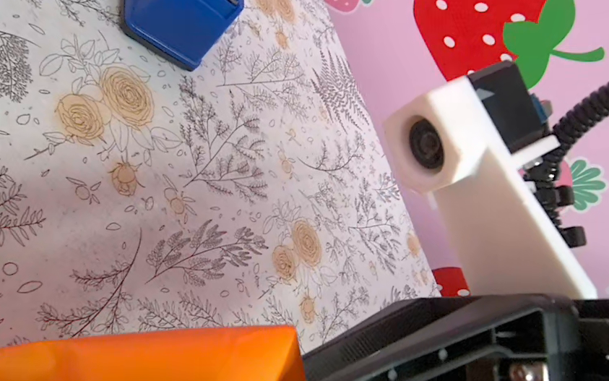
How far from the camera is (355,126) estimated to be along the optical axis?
1.825 ft

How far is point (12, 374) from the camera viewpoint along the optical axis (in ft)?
0.311

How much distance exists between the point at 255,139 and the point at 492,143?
258 millimetres

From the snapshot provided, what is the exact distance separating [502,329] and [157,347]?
0.315 ft

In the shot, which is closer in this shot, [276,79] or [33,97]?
[33,97]

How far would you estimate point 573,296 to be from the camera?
0.147 metres

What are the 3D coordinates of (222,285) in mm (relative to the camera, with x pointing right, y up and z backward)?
(-53, -58, -306)

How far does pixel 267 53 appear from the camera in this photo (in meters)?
0.459

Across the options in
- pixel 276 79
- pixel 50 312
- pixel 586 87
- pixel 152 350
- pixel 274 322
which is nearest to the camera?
pixel 152 350

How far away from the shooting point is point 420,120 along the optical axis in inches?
6.56

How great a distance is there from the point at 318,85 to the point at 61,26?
11.26 inches

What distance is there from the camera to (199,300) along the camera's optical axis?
0.944 feet

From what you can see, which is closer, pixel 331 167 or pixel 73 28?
pixel 73 28

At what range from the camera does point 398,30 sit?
0.632m

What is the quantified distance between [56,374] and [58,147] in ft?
0.585

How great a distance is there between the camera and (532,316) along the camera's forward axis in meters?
0.137

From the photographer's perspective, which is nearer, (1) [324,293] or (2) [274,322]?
(2) [274,322]

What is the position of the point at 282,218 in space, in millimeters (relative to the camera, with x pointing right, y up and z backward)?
(-19, -22, -383)

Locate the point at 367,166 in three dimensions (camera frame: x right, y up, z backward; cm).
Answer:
(6.9, 2.3, -54.4)

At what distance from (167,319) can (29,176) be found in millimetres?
98

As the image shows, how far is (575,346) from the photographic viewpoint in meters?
0.139

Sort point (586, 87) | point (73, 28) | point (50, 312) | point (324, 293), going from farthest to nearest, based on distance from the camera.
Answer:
point (586, 87) > point (324, 293) > point (73, 28) > point (50, 312)

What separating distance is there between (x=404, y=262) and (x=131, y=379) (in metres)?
0.457
